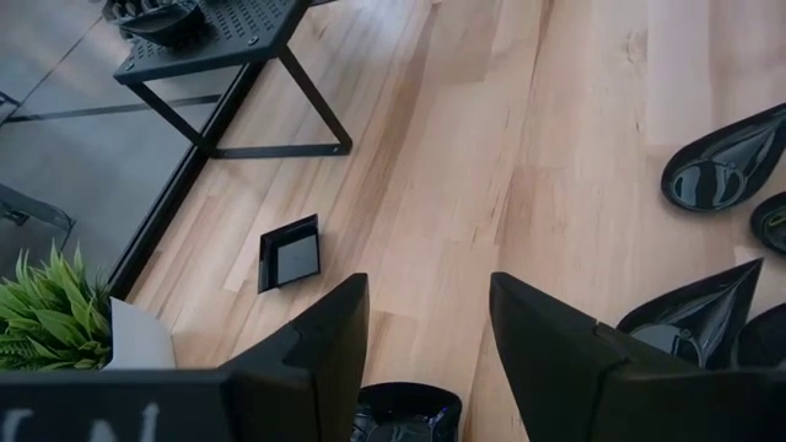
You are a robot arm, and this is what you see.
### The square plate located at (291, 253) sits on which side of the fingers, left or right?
left

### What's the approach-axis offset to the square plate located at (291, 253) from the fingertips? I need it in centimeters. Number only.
24

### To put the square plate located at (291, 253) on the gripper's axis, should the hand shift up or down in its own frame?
down

